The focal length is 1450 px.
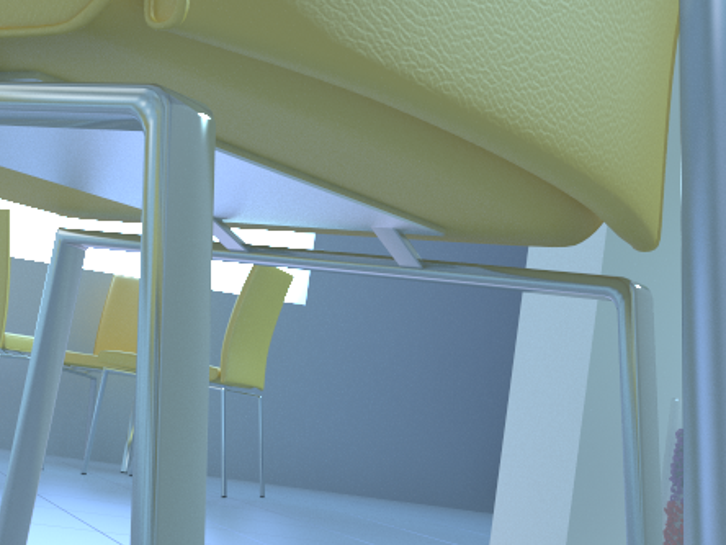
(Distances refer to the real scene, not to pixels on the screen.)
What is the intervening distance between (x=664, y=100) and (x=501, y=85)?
0.20 meters

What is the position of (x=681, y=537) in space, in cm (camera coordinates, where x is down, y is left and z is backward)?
(19, -22, -105)

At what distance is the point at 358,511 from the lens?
14.8 ft

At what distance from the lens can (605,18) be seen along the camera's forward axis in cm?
60

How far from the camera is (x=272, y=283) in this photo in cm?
434

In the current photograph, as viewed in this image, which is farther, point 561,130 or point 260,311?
point 260,311

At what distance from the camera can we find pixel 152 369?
1.27 feet

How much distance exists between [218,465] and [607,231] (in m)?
4.48

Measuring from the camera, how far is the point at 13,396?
5.27 metres

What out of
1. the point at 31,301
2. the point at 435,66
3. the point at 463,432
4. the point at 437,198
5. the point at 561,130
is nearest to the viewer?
the point at 435,66

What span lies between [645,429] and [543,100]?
195 millimetres

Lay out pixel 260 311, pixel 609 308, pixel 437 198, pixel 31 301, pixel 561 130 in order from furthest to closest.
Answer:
pixel 31 301
pixel 260 311
pixel 609 308
pixel 437 198
pixel 561 130

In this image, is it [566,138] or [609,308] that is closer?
[566,138]

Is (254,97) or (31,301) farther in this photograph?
(31,301)

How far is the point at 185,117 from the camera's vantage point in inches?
16.0

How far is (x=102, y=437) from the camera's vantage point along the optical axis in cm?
538

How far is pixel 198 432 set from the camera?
396 mm

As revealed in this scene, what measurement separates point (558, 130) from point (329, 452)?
5205 millimetres

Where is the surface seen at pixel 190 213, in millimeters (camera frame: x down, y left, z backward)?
(-17, 48, -404)

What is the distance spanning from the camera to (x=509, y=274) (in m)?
0.72

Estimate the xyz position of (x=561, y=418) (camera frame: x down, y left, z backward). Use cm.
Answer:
(12, -16, -120)

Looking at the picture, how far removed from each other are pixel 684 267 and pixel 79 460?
16.8 feet

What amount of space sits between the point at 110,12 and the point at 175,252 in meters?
0.08
